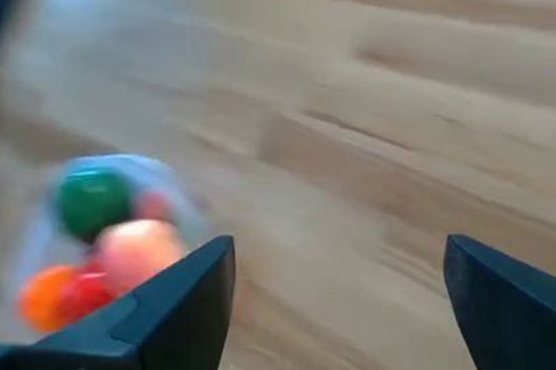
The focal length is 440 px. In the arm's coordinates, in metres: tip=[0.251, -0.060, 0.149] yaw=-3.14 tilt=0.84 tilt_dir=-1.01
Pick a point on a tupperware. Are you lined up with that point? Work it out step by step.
Tupperware: at (155, 174)
Where the gripper would land, going straight down: (475, 296)
Gap right in the picture ≈ -0.218 m
Gap up in the picture ≈ 0.096 m
Picture right, in the arm's axes = (cos(yaw), sin(yaw)) = (cos(-3.14), sin(-3.14)) = (-1.000, -0.002)
Picture up, in the arm's axes = (-sin(yaw), cos(yaw)) = (0.002, -1.000)
Move = gap right × picture right + gap up × picture up = -0.218 × (-1.000, -0.002) + 0.096 × (0.002, -1.000) = (0.218, -0.096) m
Goal = tip + move = (0.251, -0.060) + (0.218, -0.096) = (0.469, -0.156) m
Length of the move = √(0.218² + (-0.096)²) = 0.238 m
Lined up (within 0.02 m)? 0.238 ≥ 0.02, so no
